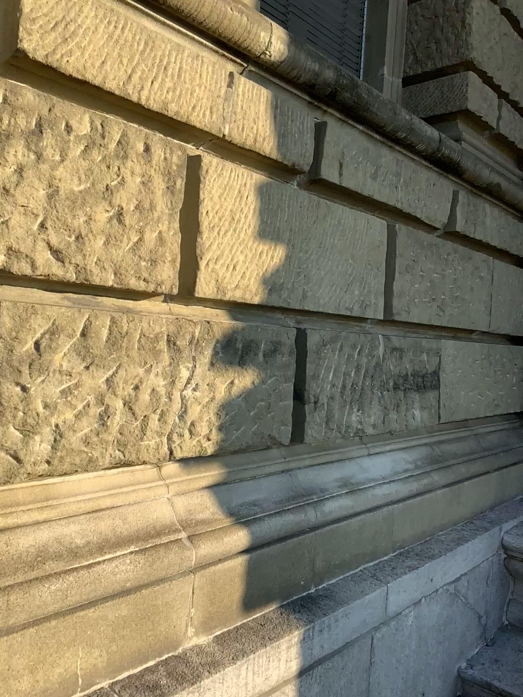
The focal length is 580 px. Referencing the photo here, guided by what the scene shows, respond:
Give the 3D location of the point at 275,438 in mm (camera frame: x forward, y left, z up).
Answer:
(2104, -53, -354)

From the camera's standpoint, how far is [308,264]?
2180mm

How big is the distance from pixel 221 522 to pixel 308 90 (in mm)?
1570

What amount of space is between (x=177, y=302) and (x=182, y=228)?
23 centimetres

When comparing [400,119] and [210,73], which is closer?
[210,73]

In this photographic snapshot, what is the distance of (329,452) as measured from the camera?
242 cm

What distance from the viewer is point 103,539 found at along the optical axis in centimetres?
155

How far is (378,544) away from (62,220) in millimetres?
1869

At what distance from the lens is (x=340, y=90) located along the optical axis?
2.24 meters

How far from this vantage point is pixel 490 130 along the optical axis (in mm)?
3516

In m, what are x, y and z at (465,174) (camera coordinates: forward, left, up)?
(3.06, -1.09, 0.88)

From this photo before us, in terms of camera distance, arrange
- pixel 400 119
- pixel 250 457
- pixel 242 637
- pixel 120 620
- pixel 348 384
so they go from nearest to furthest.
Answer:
pixel 120 620
pixel 242 637
pixel 250 457
pixel 348 384
pixel 400 119

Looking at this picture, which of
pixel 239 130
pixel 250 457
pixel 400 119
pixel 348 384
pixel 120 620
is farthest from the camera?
pixel 400 119

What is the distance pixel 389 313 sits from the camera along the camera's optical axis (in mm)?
2674

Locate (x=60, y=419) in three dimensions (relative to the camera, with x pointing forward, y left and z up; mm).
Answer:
(1472, 510, -199)

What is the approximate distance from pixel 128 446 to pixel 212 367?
374mm

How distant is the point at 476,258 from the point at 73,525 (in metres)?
2.57

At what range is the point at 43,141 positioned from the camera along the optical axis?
139cm

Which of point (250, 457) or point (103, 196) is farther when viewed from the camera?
point (250, 457)

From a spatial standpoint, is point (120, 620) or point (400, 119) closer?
point (120, 620)

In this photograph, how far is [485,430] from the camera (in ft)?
11.4

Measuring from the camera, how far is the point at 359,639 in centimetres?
215

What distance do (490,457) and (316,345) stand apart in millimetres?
1681
